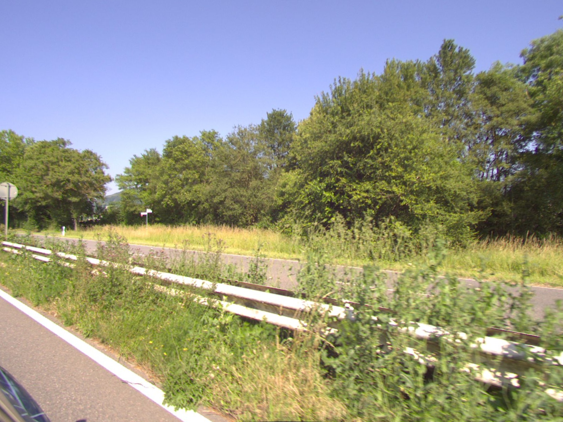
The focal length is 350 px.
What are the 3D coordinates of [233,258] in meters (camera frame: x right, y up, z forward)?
(-2.12, -2.05, 15.53)

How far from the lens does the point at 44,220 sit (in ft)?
198

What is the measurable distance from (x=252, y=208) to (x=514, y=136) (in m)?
23.8

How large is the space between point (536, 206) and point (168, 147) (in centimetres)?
3683

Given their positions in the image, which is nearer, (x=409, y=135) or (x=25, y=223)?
(x=409, y=135)

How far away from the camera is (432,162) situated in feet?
44.7

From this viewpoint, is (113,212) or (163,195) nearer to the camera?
(163,195)

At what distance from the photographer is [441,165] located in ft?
44.7

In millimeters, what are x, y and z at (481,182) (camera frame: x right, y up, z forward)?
(8091, 1120, 14052)

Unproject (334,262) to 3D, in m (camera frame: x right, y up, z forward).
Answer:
(2.06, -1.95, 13.64)

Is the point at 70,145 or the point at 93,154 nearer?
the point at 93,154

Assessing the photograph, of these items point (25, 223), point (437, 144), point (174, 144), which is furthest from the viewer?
point (25, 223)

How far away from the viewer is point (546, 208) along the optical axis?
23.4 meters

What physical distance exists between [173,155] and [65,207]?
17.8 metres

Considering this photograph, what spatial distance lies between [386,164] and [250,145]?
24.5 metres

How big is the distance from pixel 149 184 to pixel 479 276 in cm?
4854

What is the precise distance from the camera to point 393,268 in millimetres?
12013

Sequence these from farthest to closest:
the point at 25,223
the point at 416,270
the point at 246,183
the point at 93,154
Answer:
the point at 25,223
the point at 93,154
the point at 246,183
the point at 416,270

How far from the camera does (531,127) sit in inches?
783

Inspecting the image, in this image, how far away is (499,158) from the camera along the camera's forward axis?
22.9 metres

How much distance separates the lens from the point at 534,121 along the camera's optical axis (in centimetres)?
1964

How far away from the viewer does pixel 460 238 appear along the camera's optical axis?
1354 centimetres

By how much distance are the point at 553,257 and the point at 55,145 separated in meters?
61.3
